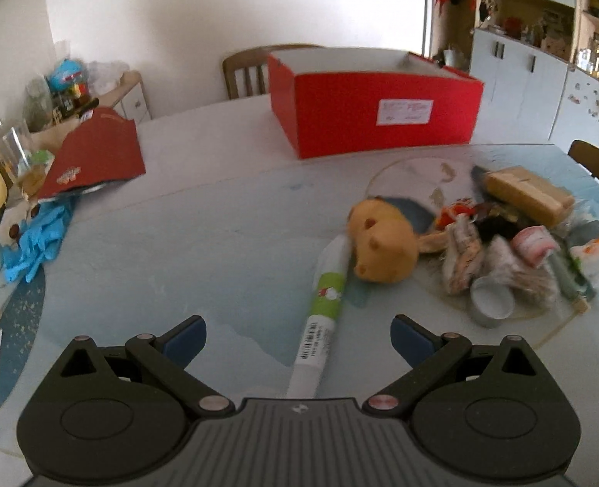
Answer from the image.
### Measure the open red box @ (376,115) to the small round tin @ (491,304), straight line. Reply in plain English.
roughly 24.8cm

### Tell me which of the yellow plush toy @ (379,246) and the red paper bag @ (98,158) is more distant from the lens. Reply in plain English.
The farther one is the red paper bag.

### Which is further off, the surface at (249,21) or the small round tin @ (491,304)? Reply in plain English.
the surface at (249,21)

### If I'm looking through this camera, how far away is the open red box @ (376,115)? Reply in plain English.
Looks like 31.6cm.

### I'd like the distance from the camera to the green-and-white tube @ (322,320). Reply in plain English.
It's roughly 17.7cm from the lens.

